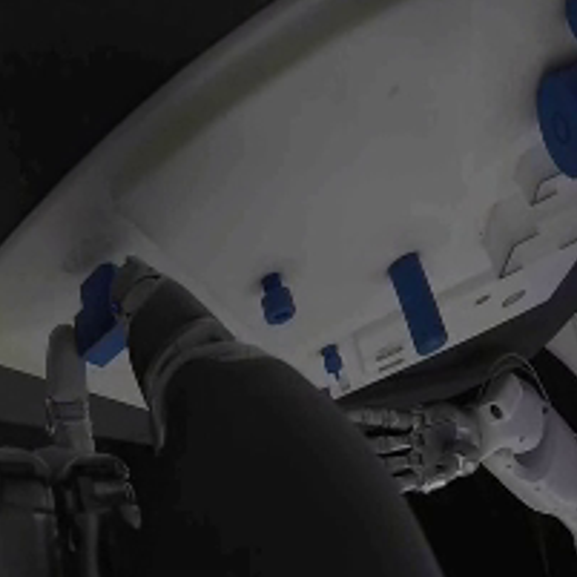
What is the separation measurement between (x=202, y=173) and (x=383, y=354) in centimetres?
26.0

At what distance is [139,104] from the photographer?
0.370 ft

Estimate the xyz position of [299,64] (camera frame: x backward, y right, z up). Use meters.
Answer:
(-0.101, 0.006, 0.047)

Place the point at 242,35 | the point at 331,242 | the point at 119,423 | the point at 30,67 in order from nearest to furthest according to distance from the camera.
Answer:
the point at 30,67 < the point at 242,35 < the point at 331,242 < the point at 119,423

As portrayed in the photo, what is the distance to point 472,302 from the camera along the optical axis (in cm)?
31.0

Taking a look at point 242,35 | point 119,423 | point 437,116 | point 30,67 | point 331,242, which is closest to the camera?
point 30,67

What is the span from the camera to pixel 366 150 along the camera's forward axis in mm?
132

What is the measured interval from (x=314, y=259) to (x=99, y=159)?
0.306 feet

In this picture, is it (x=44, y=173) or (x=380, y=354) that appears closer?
(x=44, y=173)

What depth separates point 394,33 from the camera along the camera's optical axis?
103 mm

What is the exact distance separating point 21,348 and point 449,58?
0.200 meters

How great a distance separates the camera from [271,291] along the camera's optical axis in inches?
6.40

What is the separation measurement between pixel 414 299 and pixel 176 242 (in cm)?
11.6

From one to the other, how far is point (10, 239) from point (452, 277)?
0.270 meters

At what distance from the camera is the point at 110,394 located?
0.774 ft

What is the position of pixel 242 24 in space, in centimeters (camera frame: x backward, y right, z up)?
(-10.9, -0.9, 6.3)

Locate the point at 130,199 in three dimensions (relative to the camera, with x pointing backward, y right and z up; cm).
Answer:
(-10.7, -4.4, 2.2)

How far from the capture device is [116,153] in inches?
4.30

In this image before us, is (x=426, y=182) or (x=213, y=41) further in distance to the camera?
(x=426, y=182)

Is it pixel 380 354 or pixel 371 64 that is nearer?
pixel 371 64

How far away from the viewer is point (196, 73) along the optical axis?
0.108 meters

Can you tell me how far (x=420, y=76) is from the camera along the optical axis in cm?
11.7

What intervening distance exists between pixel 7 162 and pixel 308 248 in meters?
0.114
